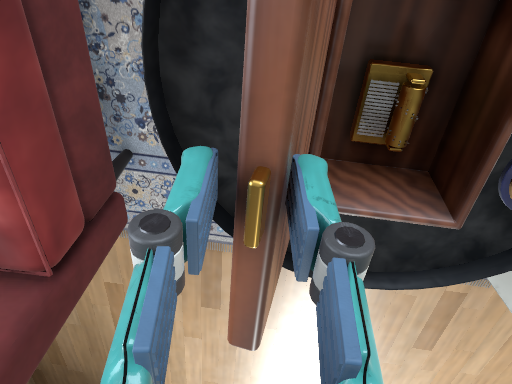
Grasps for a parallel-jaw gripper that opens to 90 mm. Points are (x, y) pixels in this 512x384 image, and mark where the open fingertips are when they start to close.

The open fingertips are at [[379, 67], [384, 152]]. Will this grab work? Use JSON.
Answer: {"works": false, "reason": "blocked"}

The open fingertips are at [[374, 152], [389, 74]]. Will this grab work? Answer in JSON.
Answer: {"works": false, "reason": "blocked"}

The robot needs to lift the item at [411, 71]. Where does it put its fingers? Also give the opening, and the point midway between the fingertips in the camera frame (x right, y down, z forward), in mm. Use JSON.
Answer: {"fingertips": [[345, 99], [424, 110]], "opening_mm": 67, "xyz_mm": [110, -74, 310]}

